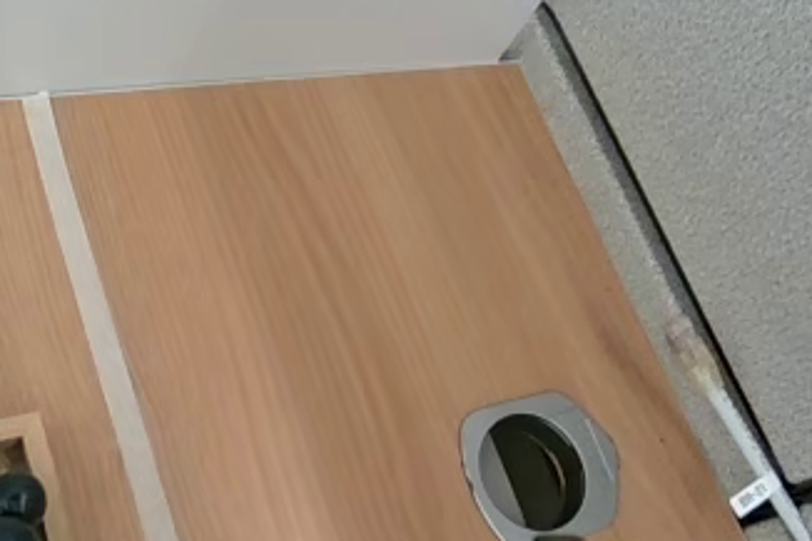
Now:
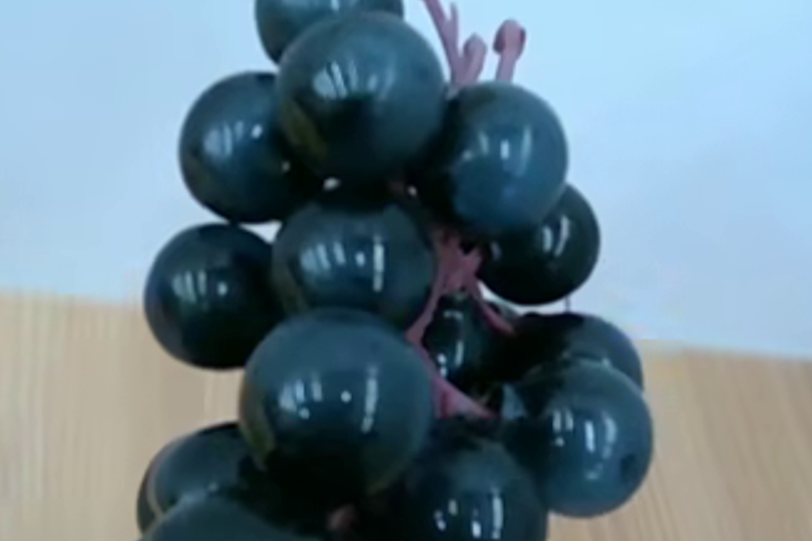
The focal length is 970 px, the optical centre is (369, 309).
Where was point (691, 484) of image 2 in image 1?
[388, 191]
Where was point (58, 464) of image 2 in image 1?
out of view
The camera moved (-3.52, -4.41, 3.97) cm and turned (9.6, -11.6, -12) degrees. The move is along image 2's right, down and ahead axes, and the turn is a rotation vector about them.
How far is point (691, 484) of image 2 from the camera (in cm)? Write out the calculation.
In image 1: (388, 191)
Lens distortion: small
Corrected for the turn = (388, 191) rotated by (-9.6, 11.6, 12) degrees = (594, 380)
Disparity in y = 380 - 484 = -104 px
Pixels from centre = 380 - 309 = 71 px
Depth = (focal length × move down - pixels from centre × move ahead) / disparity = (970 × (-4.41) - 71 × 3.97) / (-104) = (-4277.7 - 281.87) / (-104) = -4559.57 / (-104) = 43.8 cm
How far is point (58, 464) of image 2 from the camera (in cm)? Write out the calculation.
In image 1: out of view, so can't triangulate
Depth by eye ≈ 35.8 cm
